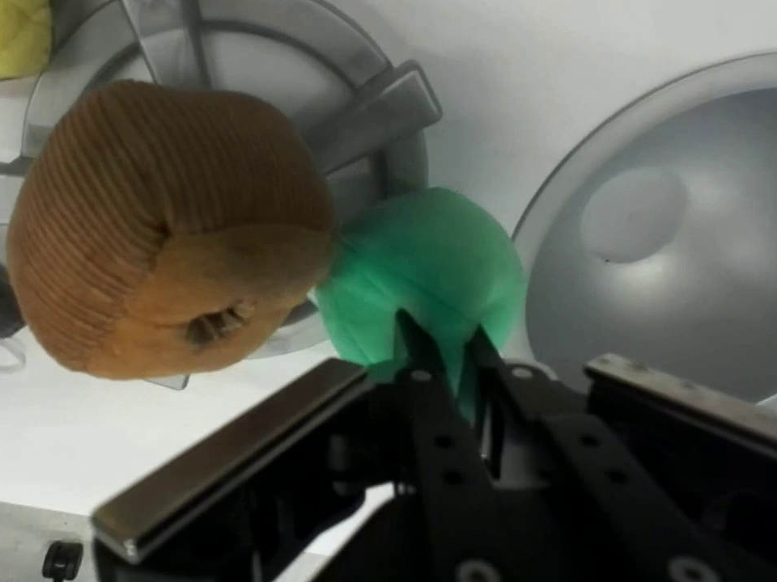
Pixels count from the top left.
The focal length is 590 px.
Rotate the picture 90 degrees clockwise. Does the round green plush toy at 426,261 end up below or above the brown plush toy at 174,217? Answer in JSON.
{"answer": "below"}

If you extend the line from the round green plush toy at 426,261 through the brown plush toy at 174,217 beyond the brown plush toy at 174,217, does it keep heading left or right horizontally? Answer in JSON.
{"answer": "left"}

